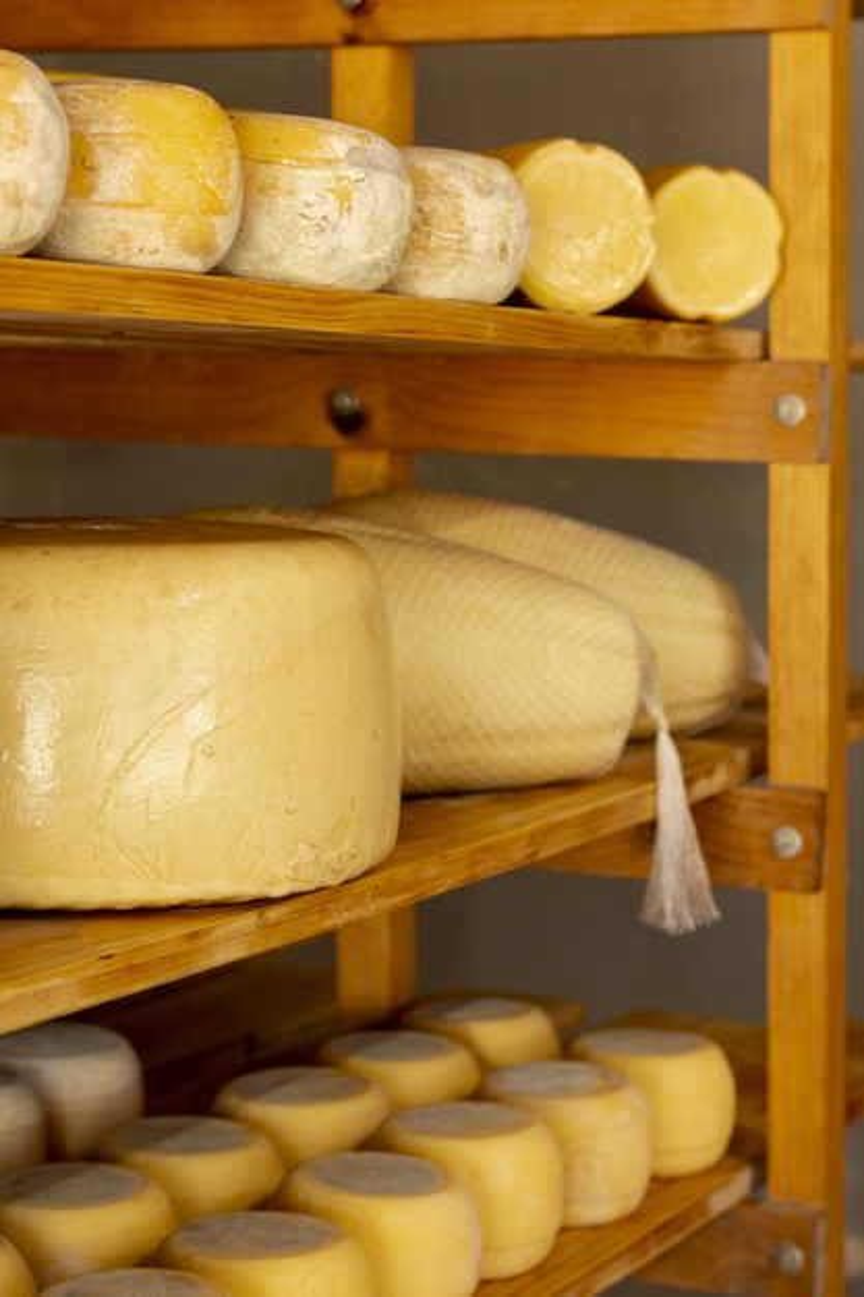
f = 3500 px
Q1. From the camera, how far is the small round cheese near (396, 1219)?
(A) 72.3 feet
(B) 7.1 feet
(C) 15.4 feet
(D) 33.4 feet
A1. B

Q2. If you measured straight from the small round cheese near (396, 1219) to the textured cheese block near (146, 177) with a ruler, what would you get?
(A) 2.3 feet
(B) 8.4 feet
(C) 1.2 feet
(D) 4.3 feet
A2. A

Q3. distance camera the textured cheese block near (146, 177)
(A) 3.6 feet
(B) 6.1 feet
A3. B

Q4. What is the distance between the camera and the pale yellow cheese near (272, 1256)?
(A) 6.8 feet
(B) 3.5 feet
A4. A

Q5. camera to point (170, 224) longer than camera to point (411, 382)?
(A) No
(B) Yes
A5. A

